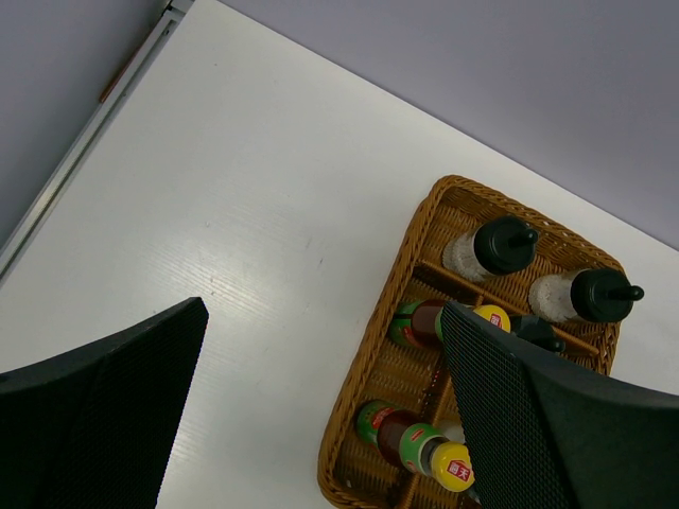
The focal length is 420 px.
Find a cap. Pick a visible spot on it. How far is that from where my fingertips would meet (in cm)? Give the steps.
Where the fingertips would meet: at (321, 306), depth ≈ 14.9 cm
Cap: at (505, 241), depth ≈ 43.7 cm
Ahead = object depth − fingertip depth = 43.7 − 14.9 = 28.8 cm
Right of the fingertips ≈ 18.3 cm
Down from the fingertips ≈ -3.4 cm
Total distance = √(ahead² + right² + down²) = √(28.8² + 18.3² + (-3.4)²) = 34.3 cm
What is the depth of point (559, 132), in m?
0.524
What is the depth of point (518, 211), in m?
0.520
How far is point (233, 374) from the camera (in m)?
0.465
